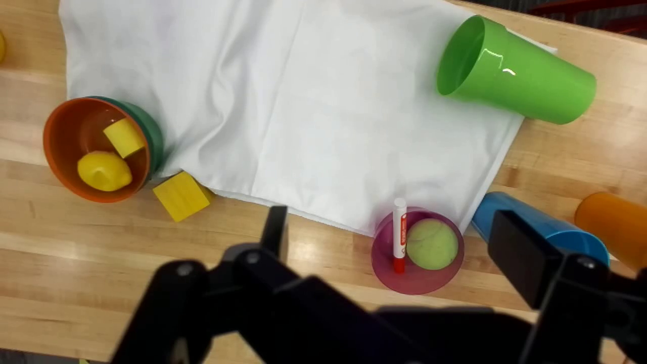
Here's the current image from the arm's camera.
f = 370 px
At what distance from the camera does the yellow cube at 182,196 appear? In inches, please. 17.9 in from the camera.
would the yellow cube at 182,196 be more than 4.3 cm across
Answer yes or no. yes
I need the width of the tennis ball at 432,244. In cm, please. It's about 6.3 cm across.
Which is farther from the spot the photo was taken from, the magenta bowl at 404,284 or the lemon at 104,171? That would be the magenta bowl.
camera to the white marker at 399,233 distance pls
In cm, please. I'd say 46.5 cm.
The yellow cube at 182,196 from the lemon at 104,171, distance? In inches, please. It comes to 3.5 in.
